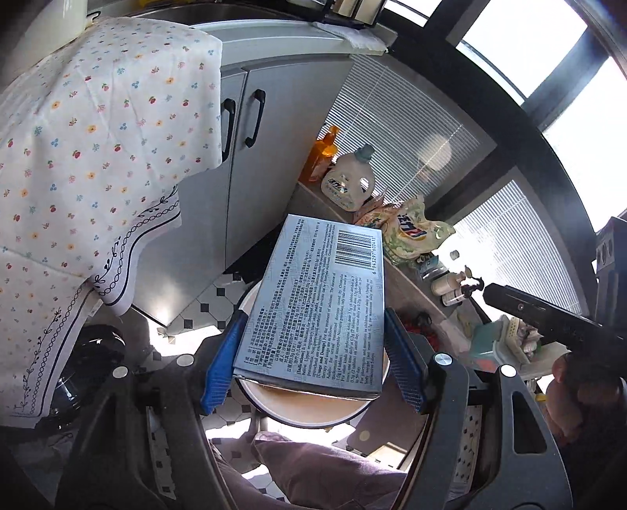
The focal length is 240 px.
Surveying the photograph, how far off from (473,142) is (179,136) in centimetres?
69.4

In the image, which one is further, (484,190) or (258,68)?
(484,190)

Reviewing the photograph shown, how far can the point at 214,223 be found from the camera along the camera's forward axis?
548 mm

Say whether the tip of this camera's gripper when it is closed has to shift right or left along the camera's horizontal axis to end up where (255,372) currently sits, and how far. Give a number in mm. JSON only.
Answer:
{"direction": "left", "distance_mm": 23}

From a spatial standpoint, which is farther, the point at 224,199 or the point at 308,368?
the point at 224,199

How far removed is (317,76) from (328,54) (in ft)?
0.195

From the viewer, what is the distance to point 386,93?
58.2cm

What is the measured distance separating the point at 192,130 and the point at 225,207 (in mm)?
317

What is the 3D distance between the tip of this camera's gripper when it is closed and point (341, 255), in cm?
3.7

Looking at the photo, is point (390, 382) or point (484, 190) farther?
point (390, 382)

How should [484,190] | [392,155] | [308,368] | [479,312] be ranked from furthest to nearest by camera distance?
[479,312], [392,155], [484,190], [308,368]

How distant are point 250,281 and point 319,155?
59.7cm

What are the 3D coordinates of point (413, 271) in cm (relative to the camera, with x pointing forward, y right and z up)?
(85.5, 37.9, -7.7)

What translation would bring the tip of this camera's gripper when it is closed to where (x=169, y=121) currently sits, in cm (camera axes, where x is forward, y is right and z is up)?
(6.7, -15.3, 17.4)

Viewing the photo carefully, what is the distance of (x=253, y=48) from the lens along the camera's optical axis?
0.702 ft

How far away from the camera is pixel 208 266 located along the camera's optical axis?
73.1 centimetres

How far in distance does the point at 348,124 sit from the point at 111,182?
2.405ft

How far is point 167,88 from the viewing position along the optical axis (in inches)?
6.44

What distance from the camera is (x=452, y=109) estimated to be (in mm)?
494

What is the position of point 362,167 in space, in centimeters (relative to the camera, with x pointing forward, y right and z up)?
(71.9, 15.6, 26.5)

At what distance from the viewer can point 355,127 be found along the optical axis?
2.372ft

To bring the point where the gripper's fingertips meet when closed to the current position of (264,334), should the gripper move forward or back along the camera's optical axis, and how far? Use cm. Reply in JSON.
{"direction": "back", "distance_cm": 3.1}

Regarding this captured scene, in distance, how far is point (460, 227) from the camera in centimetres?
71.8

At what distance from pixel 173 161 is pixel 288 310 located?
0.816 feet

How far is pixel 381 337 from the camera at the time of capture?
4.06 inches

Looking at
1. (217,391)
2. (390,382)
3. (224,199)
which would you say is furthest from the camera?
(390,382)

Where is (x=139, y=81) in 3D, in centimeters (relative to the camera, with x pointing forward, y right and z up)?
(13.1, -15.5, 15.2)
